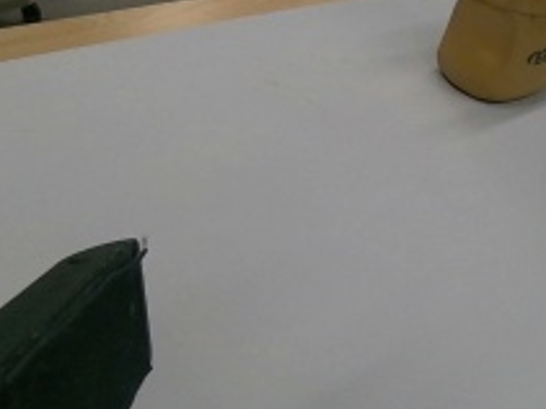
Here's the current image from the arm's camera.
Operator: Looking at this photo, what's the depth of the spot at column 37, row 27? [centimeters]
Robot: 45.3
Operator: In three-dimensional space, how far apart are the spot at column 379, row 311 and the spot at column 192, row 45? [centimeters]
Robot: 25.3
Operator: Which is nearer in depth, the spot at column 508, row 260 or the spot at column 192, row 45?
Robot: spot at column 508, row 260
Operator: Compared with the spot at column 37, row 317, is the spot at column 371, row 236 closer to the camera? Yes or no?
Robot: No.
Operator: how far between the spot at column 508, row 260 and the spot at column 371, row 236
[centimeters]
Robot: 6.5
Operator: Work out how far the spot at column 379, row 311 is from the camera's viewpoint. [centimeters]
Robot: 22.5
